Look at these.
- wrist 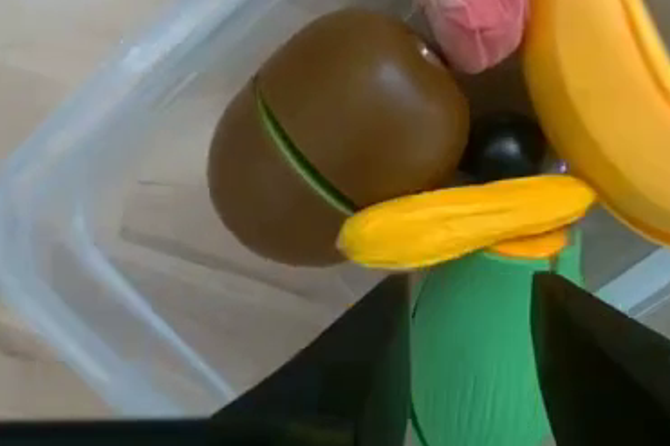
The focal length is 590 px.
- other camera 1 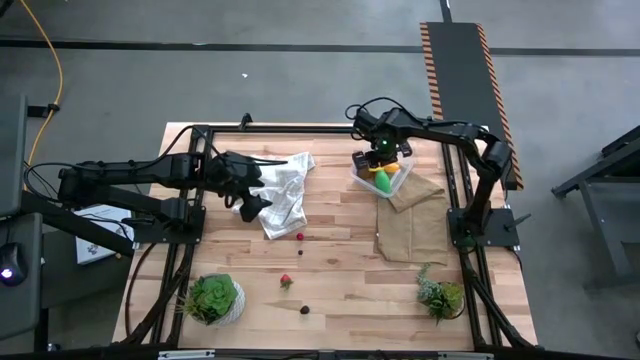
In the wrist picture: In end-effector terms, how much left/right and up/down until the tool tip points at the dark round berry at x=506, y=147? Right by 1.0 centimeters / up by 1.5 centimeters
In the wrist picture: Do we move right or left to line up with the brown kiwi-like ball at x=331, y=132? Left
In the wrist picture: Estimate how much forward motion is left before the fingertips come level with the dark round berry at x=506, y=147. Approx. 4.8 centimeters
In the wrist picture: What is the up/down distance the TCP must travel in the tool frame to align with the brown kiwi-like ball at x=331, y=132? Up by 2.4 centimeters
